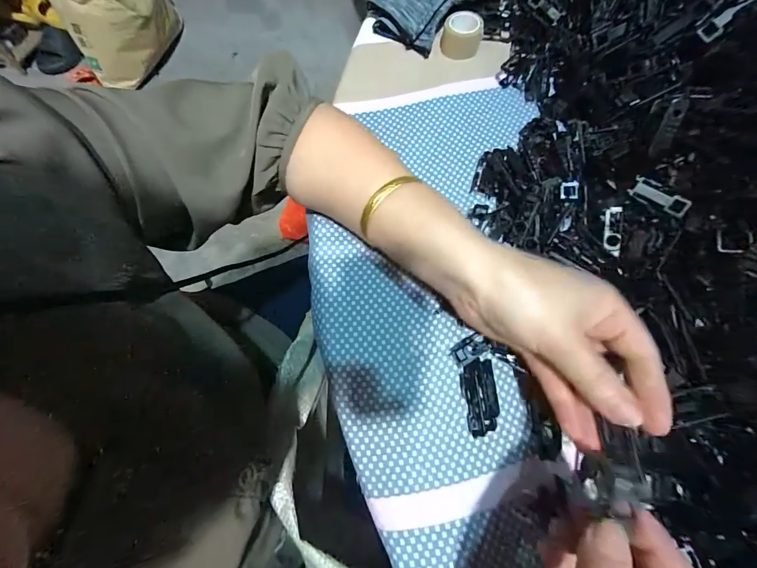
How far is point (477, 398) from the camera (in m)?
0.254
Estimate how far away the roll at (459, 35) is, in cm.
36.0
